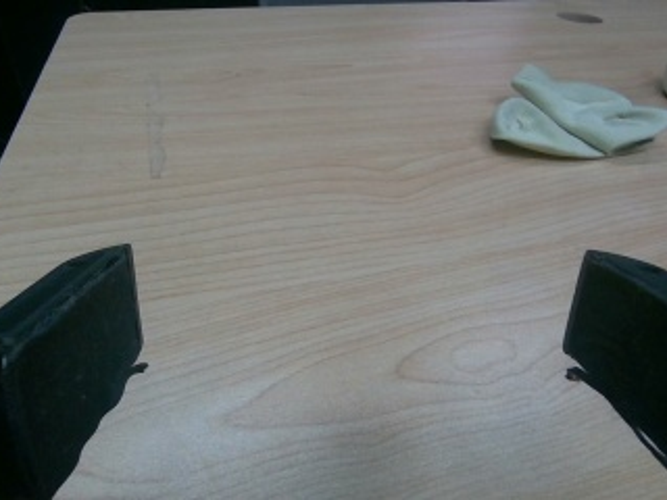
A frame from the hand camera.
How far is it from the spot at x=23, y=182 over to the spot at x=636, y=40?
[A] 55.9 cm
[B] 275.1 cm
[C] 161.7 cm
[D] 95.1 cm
A
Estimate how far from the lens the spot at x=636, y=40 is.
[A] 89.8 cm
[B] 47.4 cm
B
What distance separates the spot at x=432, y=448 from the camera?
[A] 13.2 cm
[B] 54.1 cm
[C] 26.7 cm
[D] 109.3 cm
A
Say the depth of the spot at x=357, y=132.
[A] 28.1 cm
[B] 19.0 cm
A
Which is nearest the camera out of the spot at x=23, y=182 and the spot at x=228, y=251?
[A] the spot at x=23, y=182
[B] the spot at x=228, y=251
B
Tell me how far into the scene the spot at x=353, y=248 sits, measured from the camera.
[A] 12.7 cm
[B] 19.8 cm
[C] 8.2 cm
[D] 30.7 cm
B
